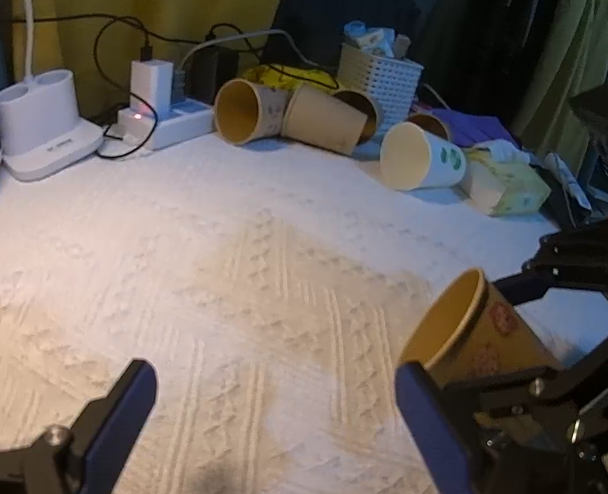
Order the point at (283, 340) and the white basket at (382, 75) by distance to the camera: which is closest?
The point at (283, 340), it seems.

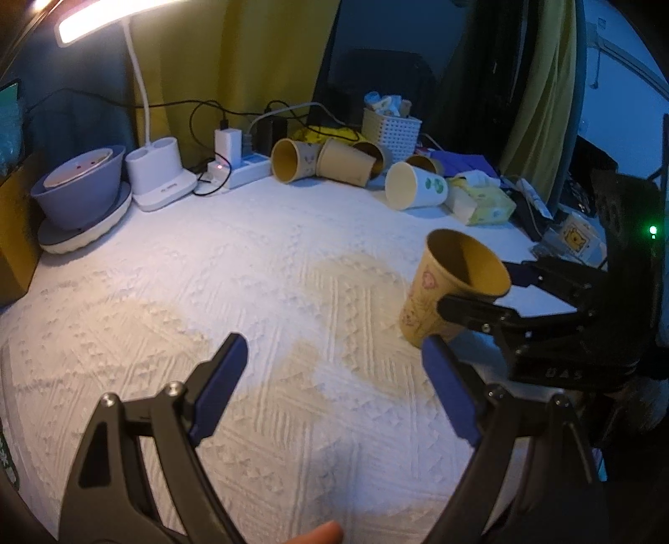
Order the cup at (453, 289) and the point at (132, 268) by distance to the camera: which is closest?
The cup at (453, 289), it seems.

